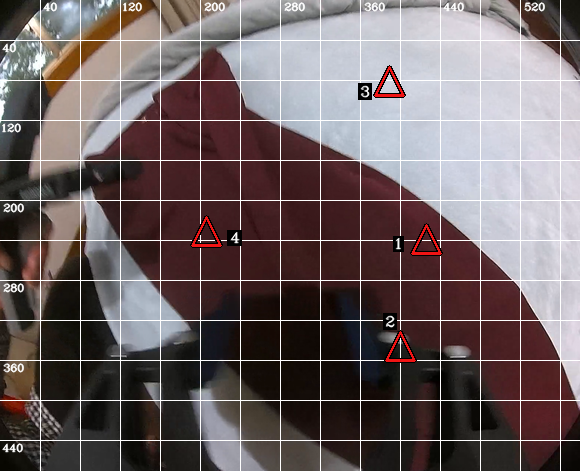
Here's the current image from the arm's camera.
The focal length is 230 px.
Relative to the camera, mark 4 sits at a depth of 19 centimetres.
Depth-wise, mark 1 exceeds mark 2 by 6 centimetres.
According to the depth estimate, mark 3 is 22 centimetres from the camera.
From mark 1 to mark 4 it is 18 centimetres.
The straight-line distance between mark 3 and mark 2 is 30 centimetres.
